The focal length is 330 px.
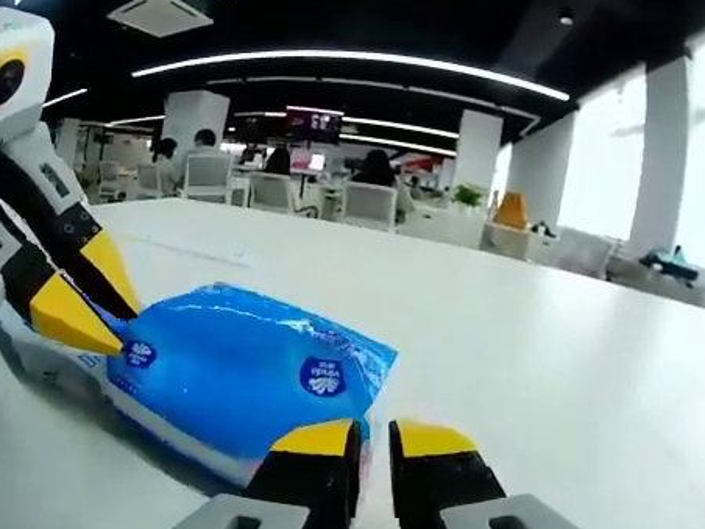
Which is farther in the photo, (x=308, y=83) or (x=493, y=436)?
(x=308, y=83)

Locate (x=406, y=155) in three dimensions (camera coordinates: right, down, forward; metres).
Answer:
(0.833, -1.724, 4.997)

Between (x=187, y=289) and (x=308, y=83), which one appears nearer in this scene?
(x=187, y=289)

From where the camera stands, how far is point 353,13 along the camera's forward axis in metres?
2.834

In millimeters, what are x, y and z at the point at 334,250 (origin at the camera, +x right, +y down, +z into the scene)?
(-33, -26, 626)

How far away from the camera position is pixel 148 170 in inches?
123.16

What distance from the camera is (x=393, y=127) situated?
4909mm

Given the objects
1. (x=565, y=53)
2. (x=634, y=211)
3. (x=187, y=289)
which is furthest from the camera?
(x=565, y=53)

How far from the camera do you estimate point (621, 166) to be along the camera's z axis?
238.0 cm

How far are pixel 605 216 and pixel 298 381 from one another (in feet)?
11.819

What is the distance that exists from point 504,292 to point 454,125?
199.46 inches

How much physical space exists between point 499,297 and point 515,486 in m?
0.386

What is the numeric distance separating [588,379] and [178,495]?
0.344 m

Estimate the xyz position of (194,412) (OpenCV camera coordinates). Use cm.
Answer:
(-7.0, 6.4, 12.3)

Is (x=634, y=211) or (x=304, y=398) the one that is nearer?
(x=304, y=398)

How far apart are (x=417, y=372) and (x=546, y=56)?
4.144 meters

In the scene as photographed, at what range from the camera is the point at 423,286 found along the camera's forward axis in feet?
1.577

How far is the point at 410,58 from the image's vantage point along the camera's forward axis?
352.5 centimetres

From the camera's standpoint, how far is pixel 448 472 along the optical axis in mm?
69

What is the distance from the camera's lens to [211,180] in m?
2.815

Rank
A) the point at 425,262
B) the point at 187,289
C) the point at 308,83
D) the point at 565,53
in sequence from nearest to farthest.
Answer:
the point at 187,289, the point at 425,262, the point at 565,53, the point at 308,83

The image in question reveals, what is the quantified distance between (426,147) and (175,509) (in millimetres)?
5392

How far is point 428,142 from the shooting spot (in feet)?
16.265
